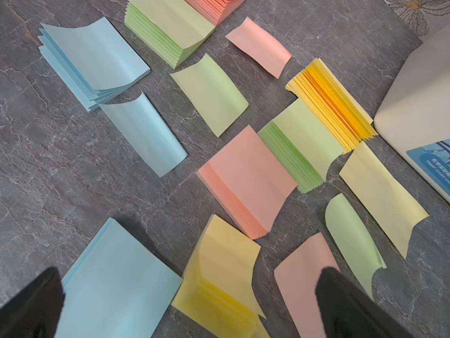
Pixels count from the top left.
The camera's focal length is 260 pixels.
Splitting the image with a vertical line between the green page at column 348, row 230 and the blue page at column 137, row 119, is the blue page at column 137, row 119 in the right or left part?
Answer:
left
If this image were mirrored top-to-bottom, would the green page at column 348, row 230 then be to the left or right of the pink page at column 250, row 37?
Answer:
right
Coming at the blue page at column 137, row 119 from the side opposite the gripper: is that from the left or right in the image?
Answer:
left
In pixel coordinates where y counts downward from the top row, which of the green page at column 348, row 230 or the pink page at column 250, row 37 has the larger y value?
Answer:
the green page
